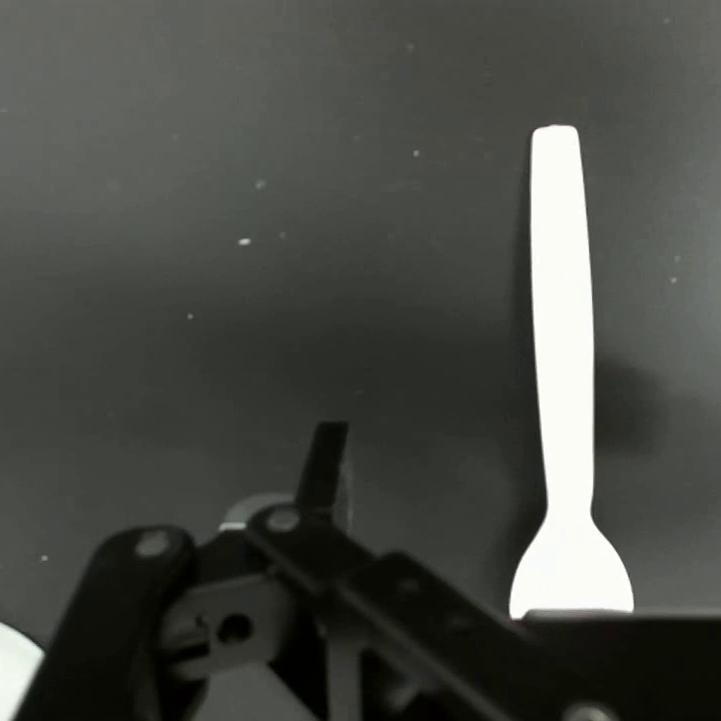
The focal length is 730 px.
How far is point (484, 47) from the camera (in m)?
0.155
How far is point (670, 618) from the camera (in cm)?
9.7
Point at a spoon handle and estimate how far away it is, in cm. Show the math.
Pixel: (560, 228)
Edge pixels: (553, 126), (573, 518)
Apparent size = √((573 - 553)² + (518 - 126)²) = 393 px
True size ≈ 9.3 cm
Depth = focal length · true size / apparent size = 730 · 9.3 / 393 = 17.3 cm
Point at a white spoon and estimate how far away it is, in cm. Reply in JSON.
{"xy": [569, 577], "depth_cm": 18.5}
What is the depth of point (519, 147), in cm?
16.2
